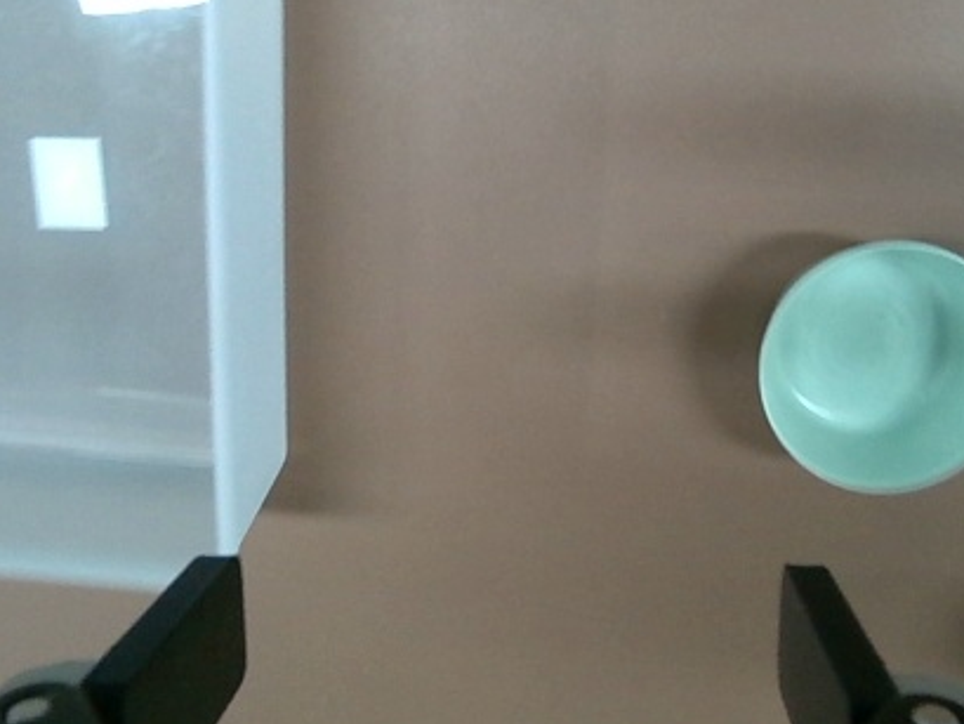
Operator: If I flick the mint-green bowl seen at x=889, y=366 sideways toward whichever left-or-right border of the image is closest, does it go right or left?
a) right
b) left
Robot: a
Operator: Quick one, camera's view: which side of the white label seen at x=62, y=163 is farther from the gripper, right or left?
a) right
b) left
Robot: b
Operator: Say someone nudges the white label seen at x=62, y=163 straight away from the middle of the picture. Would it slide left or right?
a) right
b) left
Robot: b
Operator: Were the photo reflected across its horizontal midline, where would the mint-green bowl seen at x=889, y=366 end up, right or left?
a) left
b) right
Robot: b
